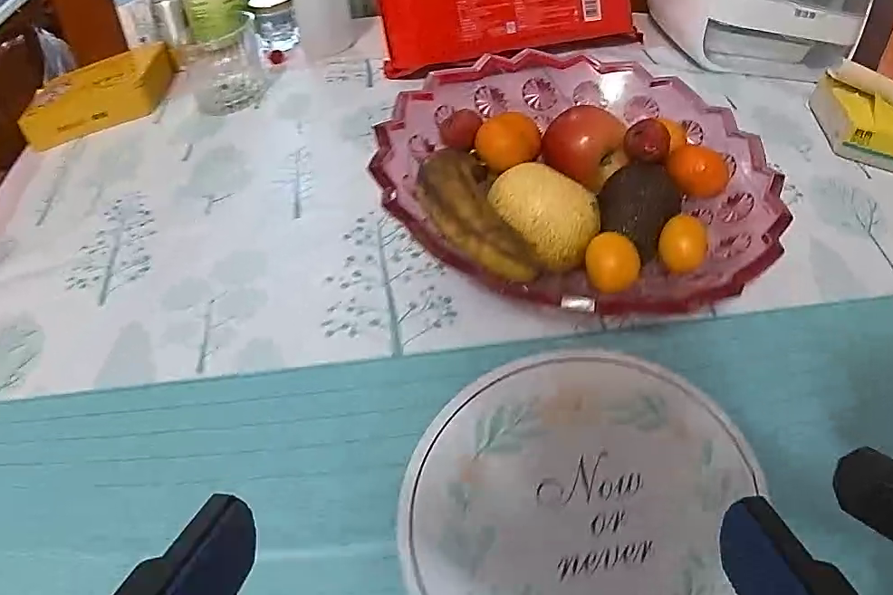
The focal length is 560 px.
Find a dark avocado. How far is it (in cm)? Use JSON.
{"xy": [639, 201], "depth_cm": 33.2}
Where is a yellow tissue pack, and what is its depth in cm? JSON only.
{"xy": [879, 124], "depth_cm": 42.9}
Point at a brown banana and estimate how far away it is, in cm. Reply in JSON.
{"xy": [475, 224], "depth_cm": 28.7}
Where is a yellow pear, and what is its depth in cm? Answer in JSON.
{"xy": [544, 215], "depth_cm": 31.1}
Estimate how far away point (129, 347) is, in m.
0.33
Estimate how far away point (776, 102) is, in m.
0.52
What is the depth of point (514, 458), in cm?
29.3
